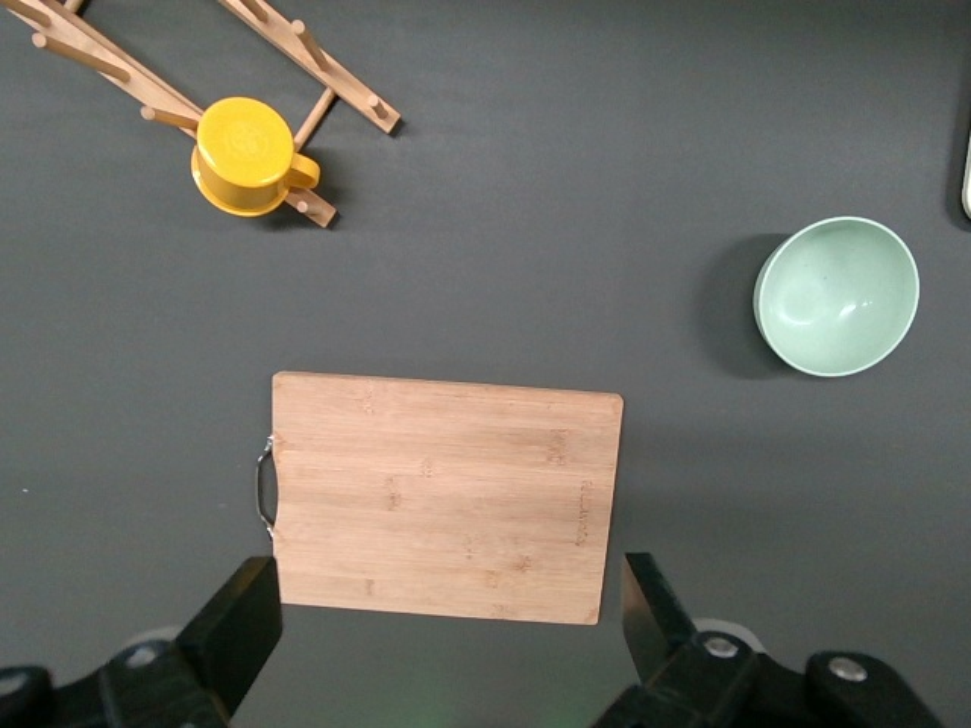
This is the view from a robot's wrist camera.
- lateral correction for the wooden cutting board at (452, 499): left
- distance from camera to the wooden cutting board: 57.6cm
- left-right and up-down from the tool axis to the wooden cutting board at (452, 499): 2.7cm to the left / 10.0cm down
